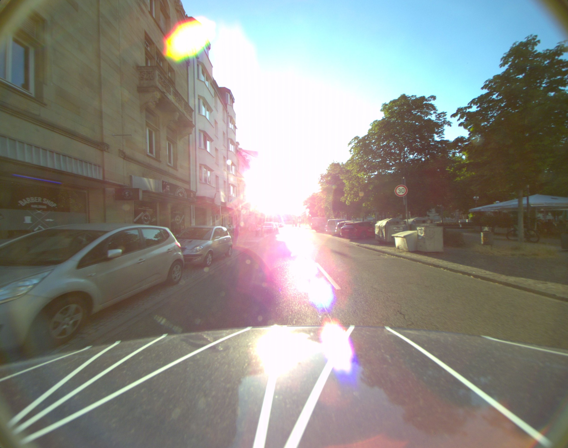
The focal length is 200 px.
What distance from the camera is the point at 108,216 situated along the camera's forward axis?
7941 millimetres

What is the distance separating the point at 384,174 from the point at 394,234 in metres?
7.79

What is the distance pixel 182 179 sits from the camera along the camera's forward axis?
13758mm

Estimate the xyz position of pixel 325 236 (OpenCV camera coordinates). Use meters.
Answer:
(4.63, 1.16, 22.72)

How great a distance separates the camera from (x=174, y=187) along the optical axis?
10.8 meters

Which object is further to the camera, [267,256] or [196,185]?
[196,185]

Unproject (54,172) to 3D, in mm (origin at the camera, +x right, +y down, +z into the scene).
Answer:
(-7098, -1645, 6136)

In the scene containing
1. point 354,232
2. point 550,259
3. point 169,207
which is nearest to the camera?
point 550,259

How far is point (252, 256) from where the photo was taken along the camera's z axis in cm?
1060

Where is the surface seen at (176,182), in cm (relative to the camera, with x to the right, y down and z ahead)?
(-707, -285, 1298)

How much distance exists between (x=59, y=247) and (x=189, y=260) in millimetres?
3525

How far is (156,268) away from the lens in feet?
14.8

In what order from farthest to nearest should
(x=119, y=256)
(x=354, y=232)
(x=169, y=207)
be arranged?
(x=354, y=232), (x=169, y=207), (x=119, y=256)

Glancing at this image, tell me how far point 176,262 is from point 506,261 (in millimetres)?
10595

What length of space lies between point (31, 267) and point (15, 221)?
4485 millimetres

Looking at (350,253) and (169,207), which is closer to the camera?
(350,253)

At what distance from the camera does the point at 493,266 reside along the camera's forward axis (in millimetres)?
6408

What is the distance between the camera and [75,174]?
6.70m

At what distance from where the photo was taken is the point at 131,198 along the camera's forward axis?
26.0 ft

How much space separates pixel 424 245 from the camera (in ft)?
26.7

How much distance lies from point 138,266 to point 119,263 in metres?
0.38

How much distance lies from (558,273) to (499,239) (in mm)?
10679

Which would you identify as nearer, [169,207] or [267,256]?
[267,256]
